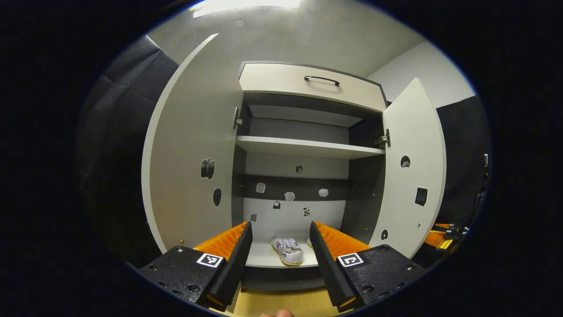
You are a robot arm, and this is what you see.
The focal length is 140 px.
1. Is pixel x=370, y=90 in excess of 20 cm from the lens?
Yes
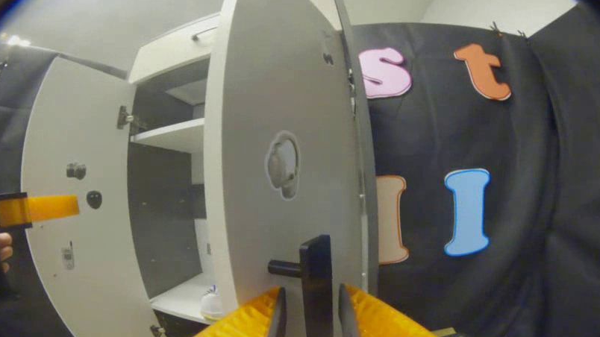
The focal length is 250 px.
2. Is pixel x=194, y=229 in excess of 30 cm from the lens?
Yes
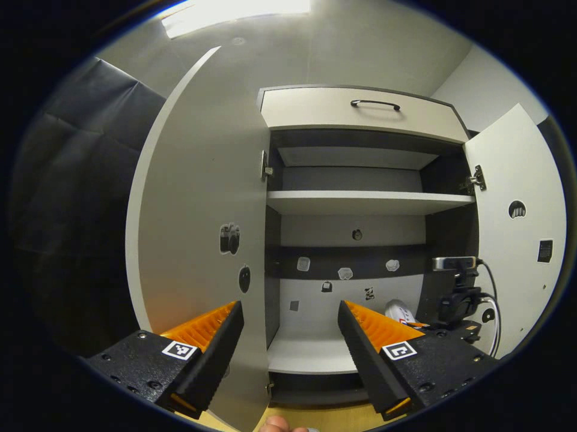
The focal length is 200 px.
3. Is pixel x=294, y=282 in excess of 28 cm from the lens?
Yes
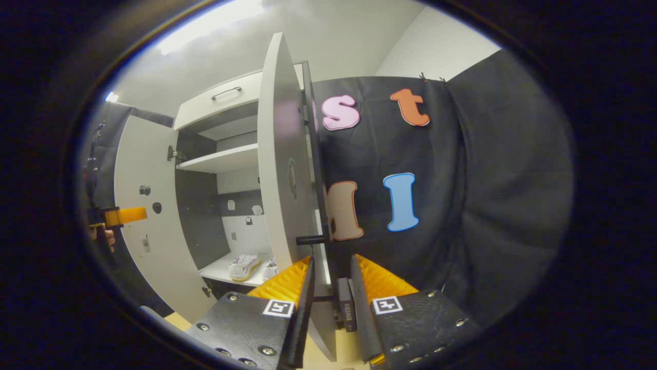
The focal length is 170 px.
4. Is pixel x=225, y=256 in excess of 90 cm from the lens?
No
